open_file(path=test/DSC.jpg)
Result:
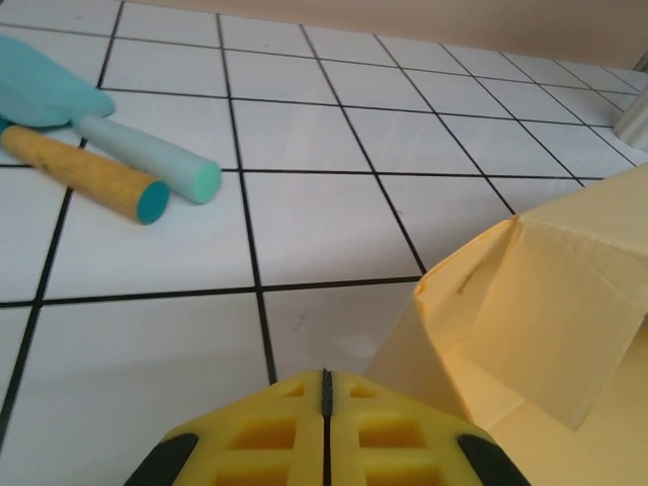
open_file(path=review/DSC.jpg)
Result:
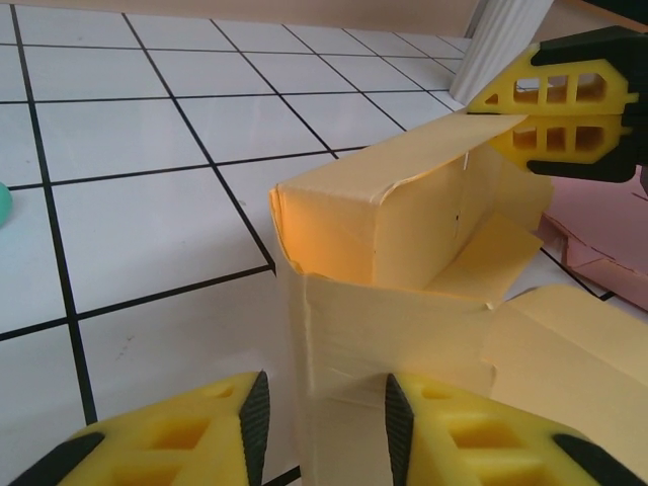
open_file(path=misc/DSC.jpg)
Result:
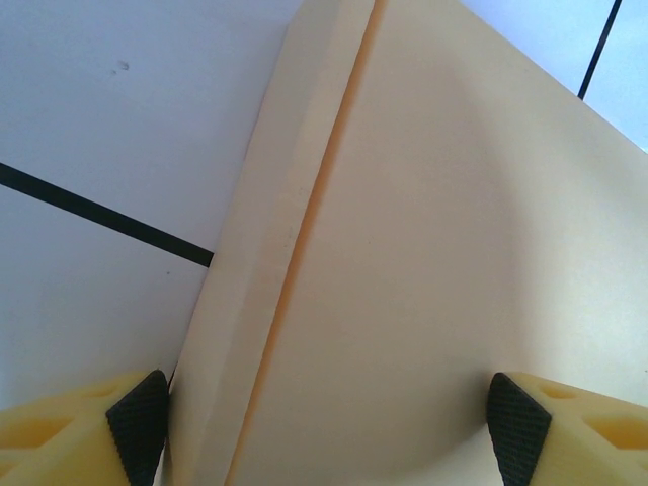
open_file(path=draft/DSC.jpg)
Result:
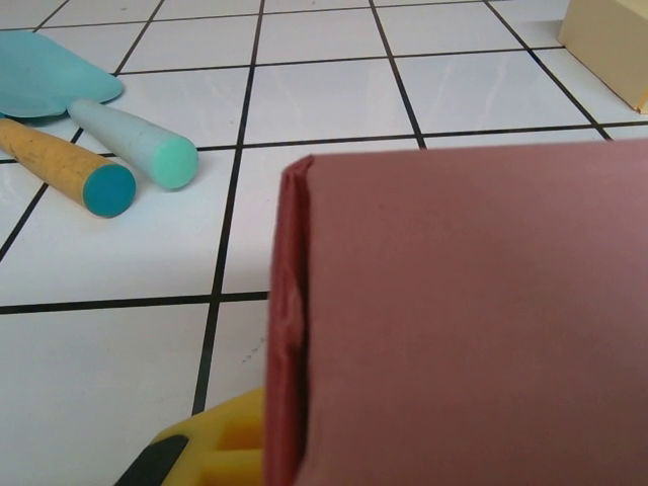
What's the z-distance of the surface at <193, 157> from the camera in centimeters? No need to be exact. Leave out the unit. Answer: 19
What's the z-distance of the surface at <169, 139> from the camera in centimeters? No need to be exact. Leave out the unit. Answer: 18
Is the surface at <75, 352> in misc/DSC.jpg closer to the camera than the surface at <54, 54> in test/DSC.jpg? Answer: yes
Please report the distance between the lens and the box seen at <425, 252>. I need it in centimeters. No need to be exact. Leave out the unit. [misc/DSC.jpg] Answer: 8
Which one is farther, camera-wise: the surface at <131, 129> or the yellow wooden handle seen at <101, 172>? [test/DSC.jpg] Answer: surface at <131, 129>
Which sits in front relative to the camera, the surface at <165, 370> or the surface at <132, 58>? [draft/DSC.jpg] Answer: surface at <165, 370>
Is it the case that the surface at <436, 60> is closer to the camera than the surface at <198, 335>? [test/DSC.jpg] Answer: no
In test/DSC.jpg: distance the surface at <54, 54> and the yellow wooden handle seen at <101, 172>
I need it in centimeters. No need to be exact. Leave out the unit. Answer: 20
